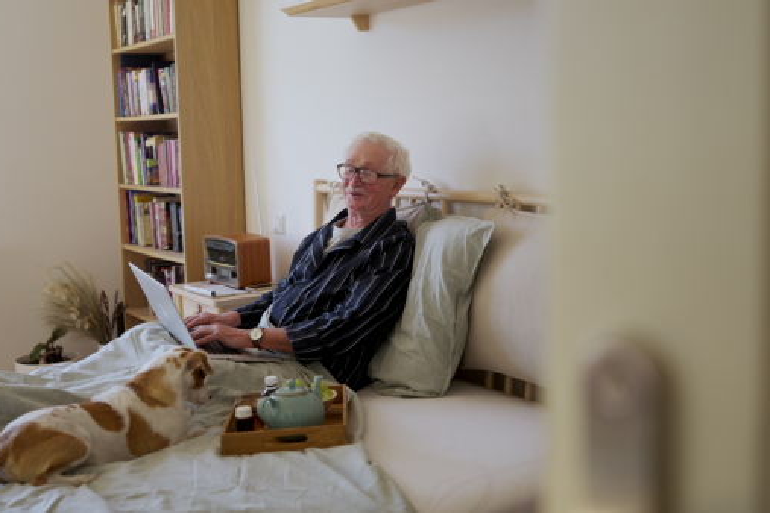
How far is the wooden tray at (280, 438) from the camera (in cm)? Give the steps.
Edge pixels: (223, 426), (349, 414)
True size ~ 26.3 cm
Size in the image = sqrt((349 - 223)**2 + (426 - 414)**2) = 127 px
Focal length ~ 850 px
Depth = focal length * true size / size in the image = 850 * 26.3 / 127 = 176.0 cm
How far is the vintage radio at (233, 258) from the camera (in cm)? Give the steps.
Edge pixels: (204, 261), (271, 261)
True size ~ 25.6 cm
Size in the image = 271 - 204 = 67 px
Depth = focal length * true size / size in the image = 850 * 25.6 / 67 = 324.8 cm
